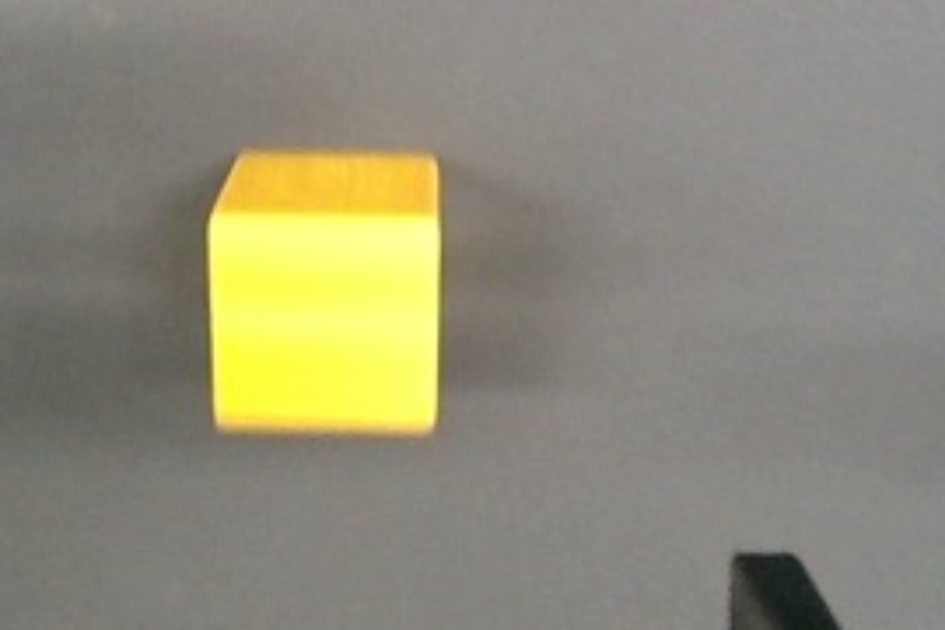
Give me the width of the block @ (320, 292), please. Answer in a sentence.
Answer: My estimate is 5 cm.
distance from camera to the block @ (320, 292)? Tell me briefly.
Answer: Maybe 29 cm.
